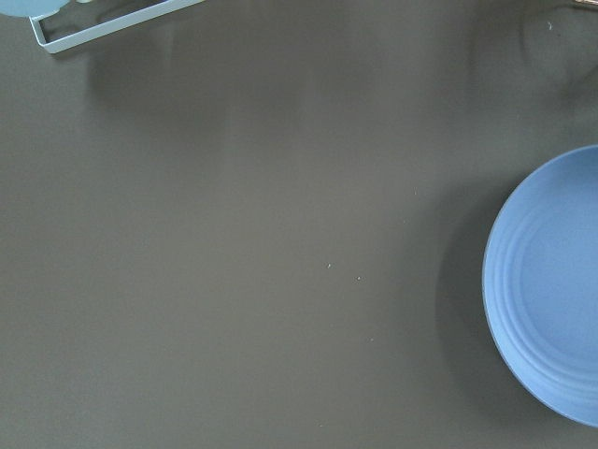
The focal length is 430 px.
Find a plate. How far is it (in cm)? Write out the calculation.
Pixel: (540, 257)
Edge pixels: (540, 167), (540, 400)
Span in the image = 400 - 167 = 233 px
Physical span: about 18.5 cm
Distance from the camera = focal length * physical span / span in the image = 430 * 18.5 / 233 = 34.1 cm
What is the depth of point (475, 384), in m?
0.365
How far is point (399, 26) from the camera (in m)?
0.376
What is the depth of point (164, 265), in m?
0.359
